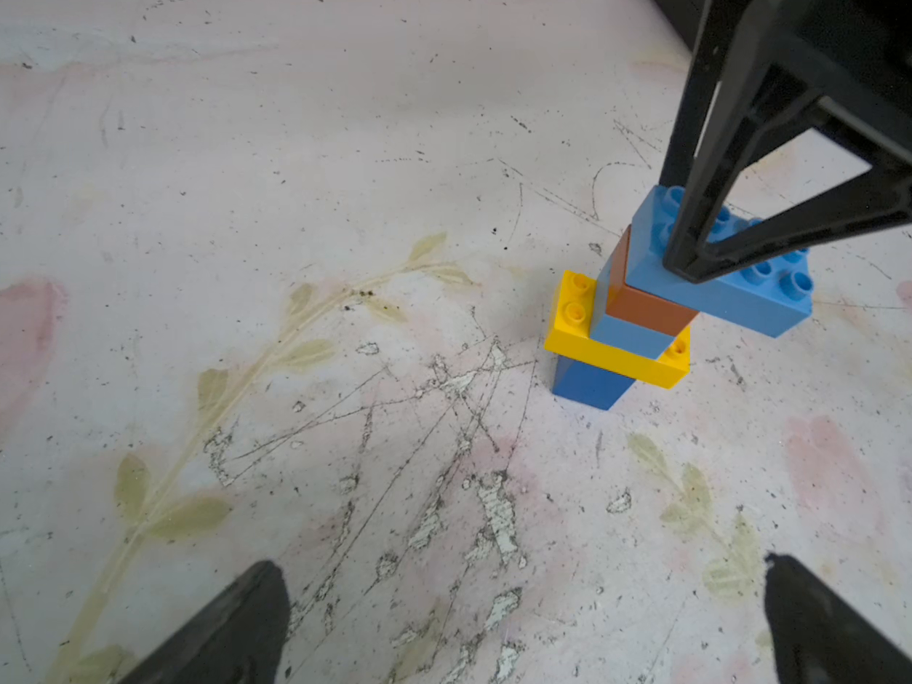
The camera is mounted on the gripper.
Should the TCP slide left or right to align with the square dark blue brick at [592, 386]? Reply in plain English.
From the hand's current position, the square dark blue brick at [592, 386] is to the right.
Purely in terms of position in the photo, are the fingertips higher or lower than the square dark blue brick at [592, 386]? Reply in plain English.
The fingertips are lower in the photo.
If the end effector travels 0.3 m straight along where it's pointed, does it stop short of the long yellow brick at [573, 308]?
Nope
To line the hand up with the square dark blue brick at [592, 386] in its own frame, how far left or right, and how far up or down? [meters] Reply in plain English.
To line the gripper up with the square dark blue brick at [592, 386] in its own frame, it should move 0.033 m to the right and 0.054 m down.
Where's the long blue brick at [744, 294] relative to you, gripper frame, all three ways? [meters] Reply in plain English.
Your fingertips get to the long blue brick at [744, 294] if you move the hand 0.076 m to the right, 0.016 m up and 0.092 m forward.
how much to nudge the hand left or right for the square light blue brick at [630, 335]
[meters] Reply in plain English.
The sideways correction needed to align the end effector with the square light blue brick at [630, 335] is 0.044 m to the right.
